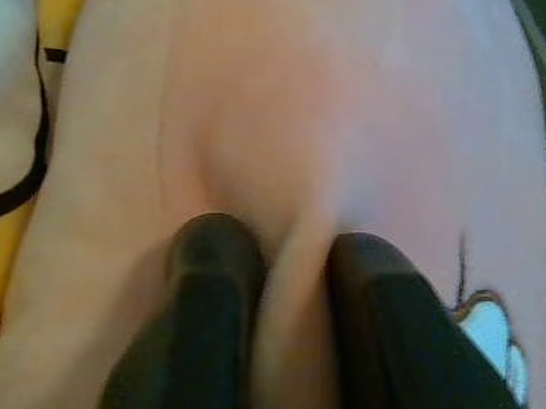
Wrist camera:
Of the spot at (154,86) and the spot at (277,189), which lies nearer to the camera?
The spot at (277,189).

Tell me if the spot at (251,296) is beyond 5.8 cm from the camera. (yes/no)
Yes.

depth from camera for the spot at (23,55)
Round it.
14 cm.

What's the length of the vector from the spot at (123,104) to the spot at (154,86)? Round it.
1 cm.

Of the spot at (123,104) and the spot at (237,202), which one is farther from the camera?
The spot at (123,104).

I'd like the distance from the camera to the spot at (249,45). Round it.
12 cm.

